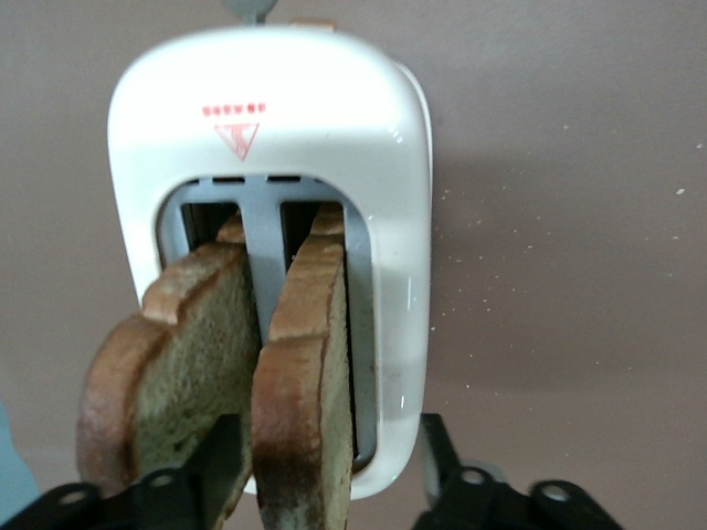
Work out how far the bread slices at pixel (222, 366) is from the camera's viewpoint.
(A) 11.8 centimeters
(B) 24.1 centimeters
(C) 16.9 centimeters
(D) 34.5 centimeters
C
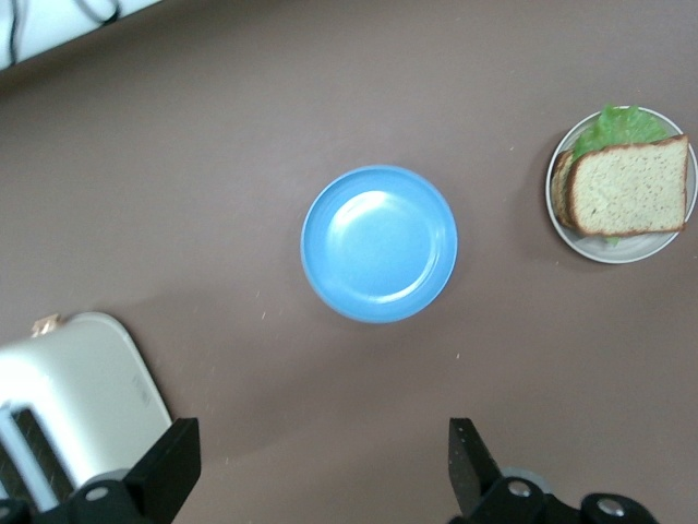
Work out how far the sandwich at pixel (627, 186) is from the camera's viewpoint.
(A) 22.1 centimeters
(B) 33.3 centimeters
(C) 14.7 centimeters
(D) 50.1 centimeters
D
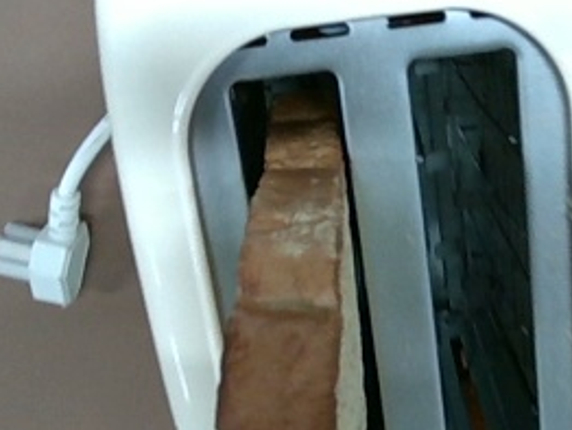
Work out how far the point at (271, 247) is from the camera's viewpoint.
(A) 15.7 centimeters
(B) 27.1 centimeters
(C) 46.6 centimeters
A
